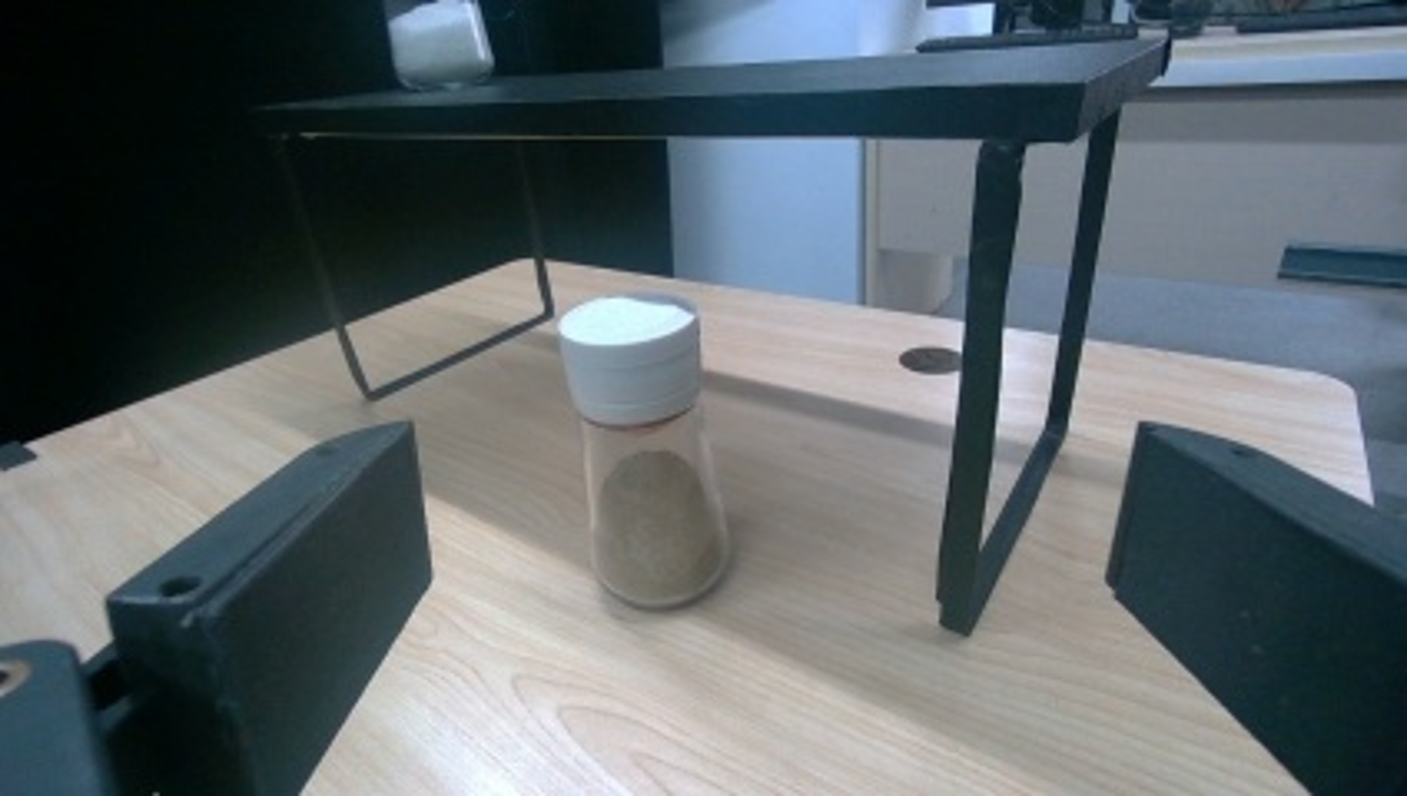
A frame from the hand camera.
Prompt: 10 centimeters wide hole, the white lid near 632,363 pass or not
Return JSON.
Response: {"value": true}

